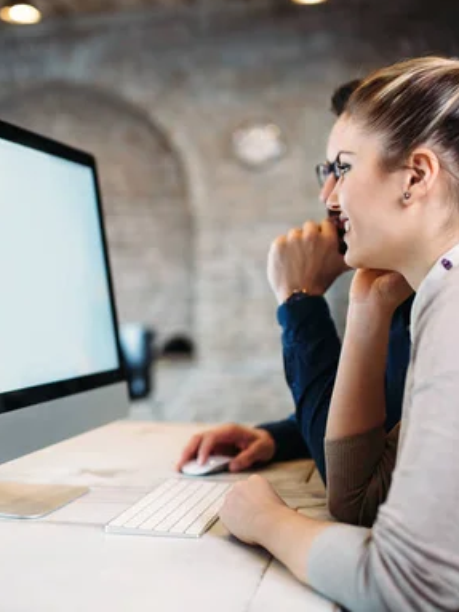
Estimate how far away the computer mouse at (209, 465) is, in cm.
126.8
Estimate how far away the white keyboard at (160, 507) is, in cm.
100.8
